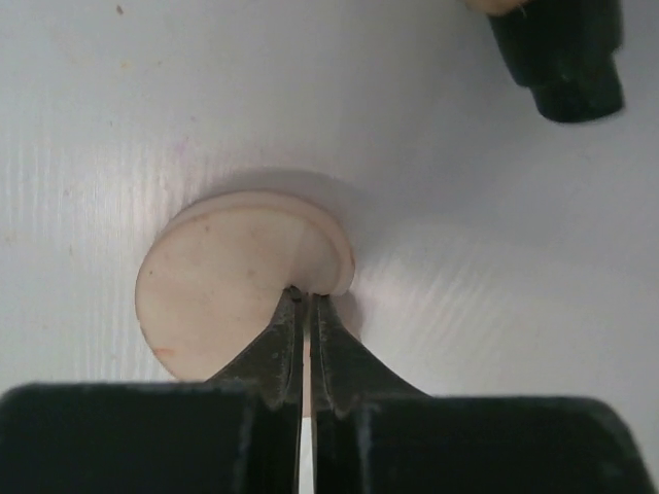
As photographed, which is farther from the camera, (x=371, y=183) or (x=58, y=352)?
(x=58, y=352)

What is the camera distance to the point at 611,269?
145 mm

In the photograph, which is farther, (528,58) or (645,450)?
(645,450)

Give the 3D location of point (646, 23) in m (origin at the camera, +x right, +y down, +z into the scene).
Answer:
(0.078, -0.055, 0.111)

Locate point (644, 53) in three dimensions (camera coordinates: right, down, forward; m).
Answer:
(0.080, -0.049, 0.115)

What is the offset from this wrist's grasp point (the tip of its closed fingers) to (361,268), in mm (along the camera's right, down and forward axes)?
(18, -10, 2)

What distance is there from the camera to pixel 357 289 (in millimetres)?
155

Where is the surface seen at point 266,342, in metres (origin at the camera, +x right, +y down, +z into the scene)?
(-0.014, 0.021, 0.098)

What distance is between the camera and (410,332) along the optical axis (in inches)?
6.42

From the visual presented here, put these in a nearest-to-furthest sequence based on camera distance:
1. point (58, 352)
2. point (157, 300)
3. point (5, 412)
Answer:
point (5, 412), point (157, 300), point (58, 352)

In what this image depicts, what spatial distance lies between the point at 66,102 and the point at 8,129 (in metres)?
0.023

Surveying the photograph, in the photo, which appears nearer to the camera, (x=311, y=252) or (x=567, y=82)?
(x=567, y=82)

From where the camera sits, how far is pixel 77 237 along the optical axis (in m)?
0.152

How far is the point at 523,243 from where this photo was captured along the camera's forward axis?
14.3cm

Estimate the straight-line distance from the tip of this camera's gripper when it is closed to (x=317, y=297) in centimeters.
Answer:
1.4

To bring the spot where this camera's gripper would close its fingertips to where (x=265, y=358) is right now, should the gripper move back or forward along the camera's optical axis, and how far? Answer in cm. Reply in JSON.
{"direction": "back", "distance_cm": 6.2}

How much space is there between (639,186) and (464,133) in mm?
54

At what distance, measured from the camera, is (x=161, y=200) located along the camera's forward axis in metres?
0.143

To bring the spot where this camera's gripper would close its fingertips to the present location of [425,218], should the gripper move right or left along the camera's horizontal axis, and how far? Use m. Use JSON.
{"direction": "right", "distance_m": 0.037}

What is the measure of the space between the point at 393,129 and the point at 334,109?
0.059 feet

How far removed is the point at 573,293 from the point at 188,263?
0.127m

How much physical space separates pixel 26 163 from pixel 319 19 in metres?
0.104

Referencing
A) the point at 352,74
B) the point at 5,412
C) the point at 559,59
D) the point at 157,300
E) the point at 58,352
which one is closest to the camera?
the point at 5,412

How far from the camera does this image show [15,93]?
12.9 cm

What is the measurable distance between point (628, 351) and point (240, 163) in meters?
0.150

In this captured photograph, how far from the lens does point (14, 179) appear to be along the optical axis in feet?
0.469

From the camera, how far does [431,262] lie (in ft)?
0.486
